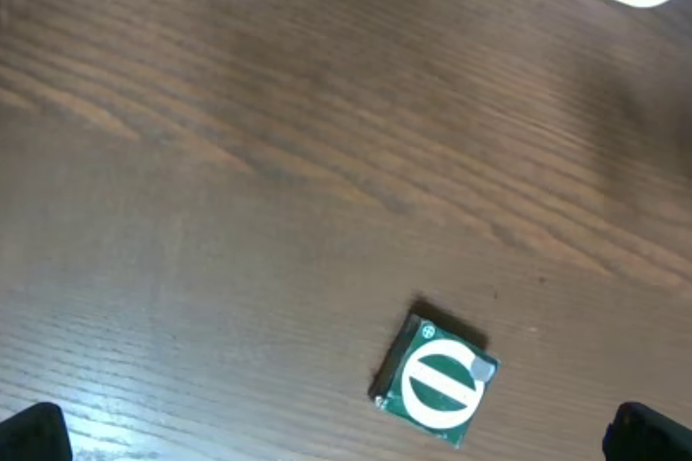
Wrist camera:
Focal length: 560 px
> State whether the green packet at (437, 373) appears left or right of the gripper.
Right.
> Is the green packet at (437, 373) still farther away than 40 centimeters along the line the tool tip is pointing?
No.
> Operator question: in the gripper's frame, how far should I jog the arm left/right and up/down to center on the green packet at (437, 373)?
6.6 centimeters right, 16.0 centimeters down.
